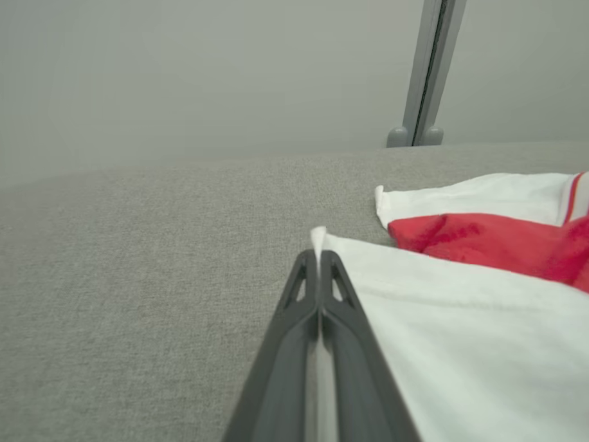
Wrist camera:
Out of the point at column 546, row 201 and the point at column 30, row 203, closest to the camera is the point at column 546, row 201.
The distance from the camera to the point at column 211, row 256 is 19.7 centimetres.
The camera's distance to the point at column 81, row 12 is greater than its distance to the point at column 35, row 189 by 18.6 centimetres.
